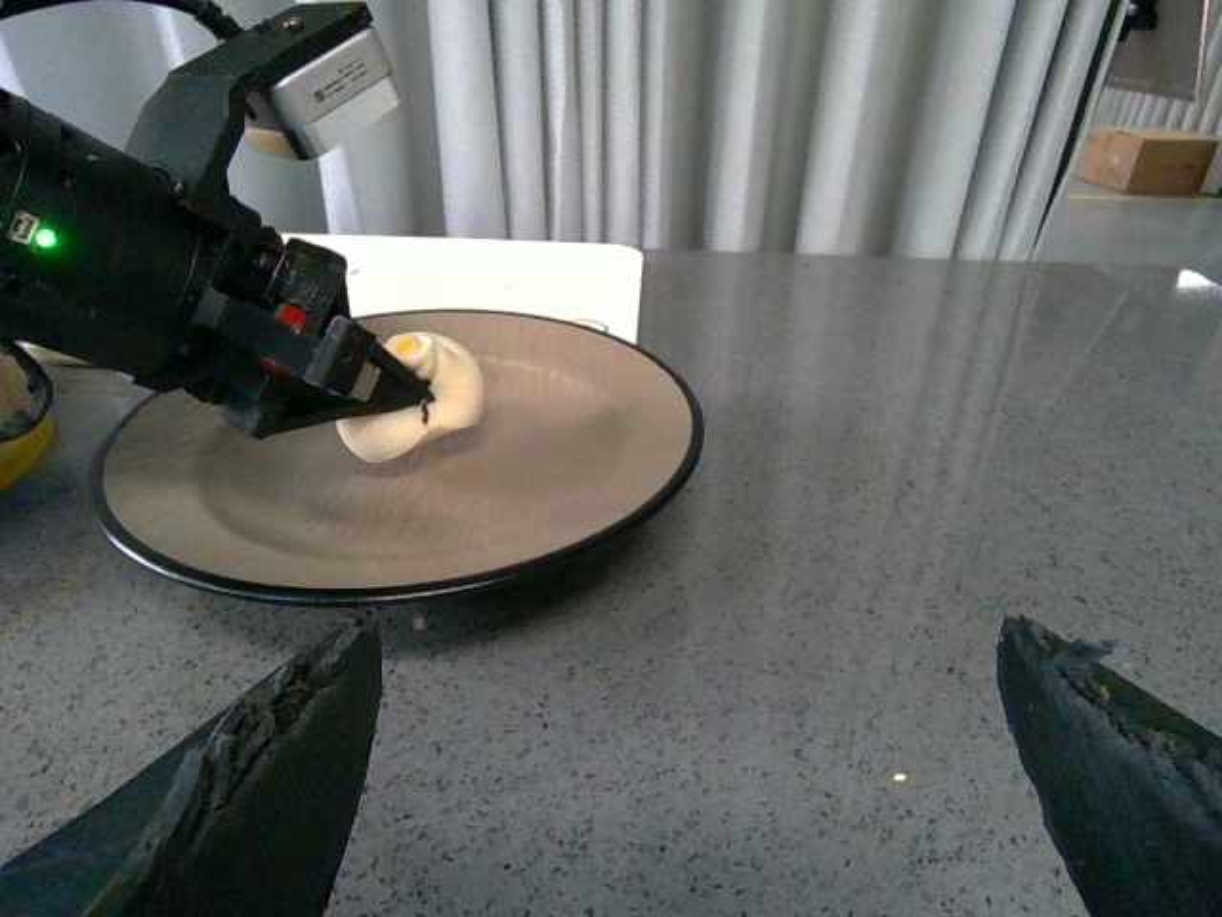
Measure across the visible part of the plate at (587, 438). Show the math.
Actual span ≈ 21.5 cm
Opposite edges: (93, 504), (699, 411)
Apparent span = √((699 − 93)² + (504 − 411)²) = 613 px
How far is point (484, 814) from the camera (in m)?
0.206
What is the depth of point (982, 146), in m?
0.670
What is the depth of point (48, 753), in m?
0.221
